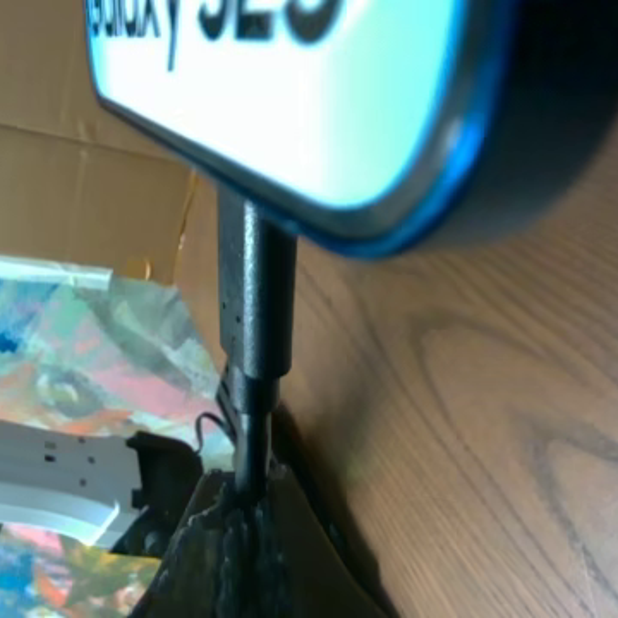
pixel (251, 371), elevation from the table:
22.1 centimetres
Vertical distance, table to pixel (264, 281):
22.3 centimetres
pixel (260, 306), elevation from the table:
22.2 centimetres
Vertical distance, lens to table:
25.6 centimetres
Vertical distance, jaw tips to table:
21.8 centimetres
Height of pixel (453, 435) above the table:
0.0 centimetres
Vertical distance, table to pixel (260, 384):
22.0 centimetres
